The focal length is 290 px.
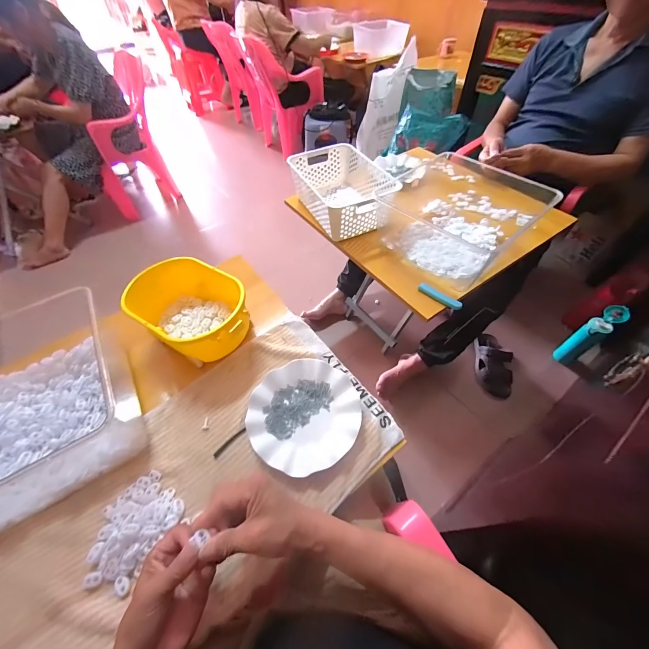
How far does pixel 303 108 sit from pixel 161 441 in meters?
2.305

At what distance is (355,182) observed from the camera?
933mm

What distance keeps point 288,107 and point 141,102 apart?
0.921 metres

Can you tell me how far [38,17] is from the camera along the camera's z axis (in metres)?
1.386

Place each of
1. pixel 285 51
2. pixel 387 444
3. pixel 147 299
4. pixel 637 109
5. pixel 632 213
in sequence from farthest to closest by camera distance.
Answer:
pixel 285 51 → pixel 632 213 → pixel 637 109 → pixel 147 299 → pixel 387 444

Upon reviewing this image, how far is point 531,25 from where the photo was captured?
1083 millimetres

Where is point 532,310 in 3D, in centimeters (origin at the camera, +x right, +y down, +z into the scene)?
(96.6, -6.4, 134.5)

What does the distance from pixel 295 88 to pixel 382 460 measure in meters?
2.374

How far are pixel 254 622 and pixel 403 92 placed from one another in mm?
1949

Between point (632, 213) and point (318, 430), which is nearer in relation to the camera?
point (318, 430)

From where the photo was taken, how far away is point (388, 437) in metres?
0.463

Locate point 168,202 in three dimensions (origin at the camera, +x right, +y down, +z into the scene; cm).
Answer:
(-108.6, -85.3, 202.4)

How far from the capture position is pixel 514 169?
0.891m

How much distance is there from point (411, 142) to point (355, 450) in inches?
51.13

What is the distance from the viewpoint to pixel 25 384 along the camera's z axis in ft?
1.634

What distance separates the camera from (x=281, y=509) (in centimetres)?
32.6

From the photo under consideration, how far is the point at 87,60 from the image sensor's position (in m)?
1.458

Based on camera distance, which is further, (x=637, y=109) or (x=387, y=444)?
(x=637, y=109)

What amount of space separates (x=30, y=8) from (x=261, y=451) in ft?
7.605

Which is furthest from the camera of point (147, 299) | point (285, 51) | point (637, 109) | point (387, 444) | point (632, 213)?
point (285, 51)

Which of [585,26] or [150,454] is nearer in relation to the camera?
[150,454]

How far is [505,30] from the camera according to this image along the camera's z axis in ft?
3.742

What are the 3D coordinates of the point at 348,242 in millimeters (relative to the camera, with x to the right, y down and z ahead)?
(65, -217, 770)
